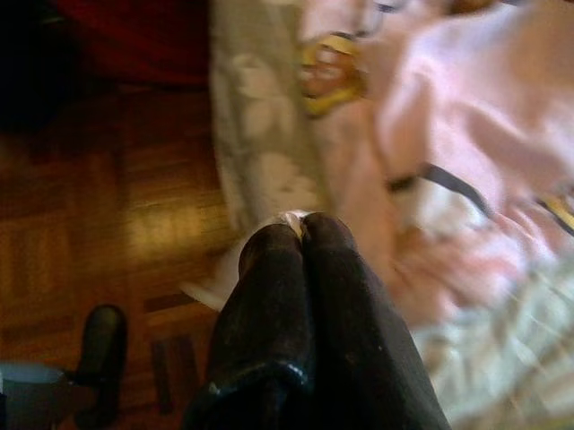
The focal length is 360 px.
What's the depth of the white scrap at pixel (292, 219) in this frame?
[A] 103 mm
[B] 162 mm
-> A
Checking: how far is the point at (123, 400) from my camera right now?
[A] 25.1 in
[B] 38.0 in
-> A
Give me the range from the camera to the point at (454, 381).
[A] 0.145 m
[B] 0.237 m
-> B
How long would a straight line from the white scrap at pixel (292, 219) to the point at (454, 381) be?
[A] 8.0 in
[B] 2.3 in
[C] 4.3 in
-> A
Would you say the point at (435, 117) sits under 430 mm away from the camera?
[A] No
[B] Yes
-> B
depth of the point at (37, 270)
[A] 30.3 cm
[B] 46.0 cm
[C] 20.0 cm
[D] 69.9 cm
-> D
